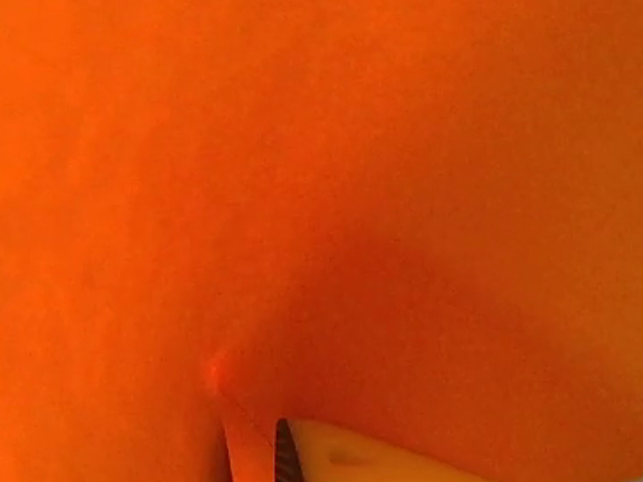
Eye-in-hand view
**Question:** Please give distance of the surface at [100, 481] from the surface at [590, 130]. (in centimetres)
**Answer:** about 5.8 centimetres

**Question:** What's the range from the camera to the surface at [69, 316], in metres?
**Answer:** about 0.065 metres

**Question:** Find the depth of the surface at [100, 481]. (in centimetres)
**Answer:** about 6.7 centimetres

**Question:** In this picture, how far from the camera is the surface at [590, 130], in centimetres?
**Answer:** about 7.0 centimetres

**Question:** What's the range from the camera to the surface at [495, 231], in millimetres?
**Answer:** about 77 millimetres

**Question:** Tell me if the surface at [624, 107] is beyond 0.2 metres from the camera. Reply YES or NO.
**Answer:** NO

